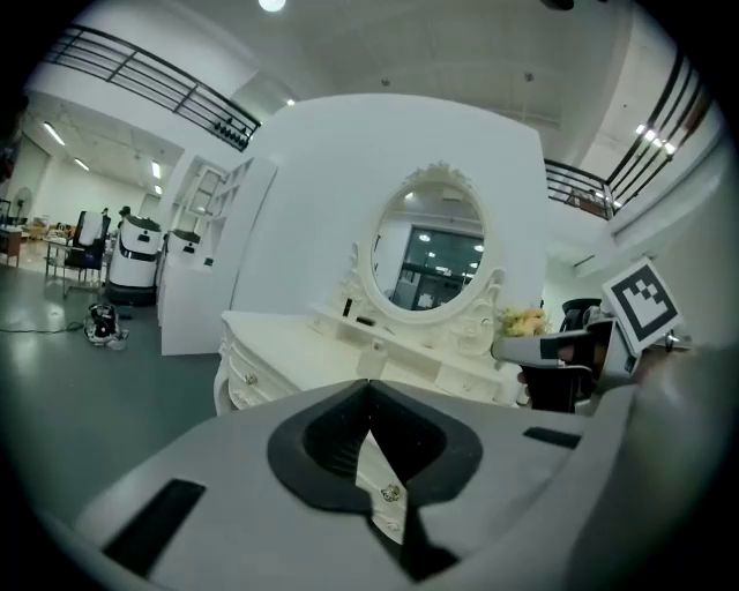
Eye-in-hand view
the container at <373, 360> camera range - 40.7cm
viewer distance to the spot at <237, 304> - 132.3cm
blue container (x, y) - no blue container in view
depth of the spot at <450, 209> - 63.1cm
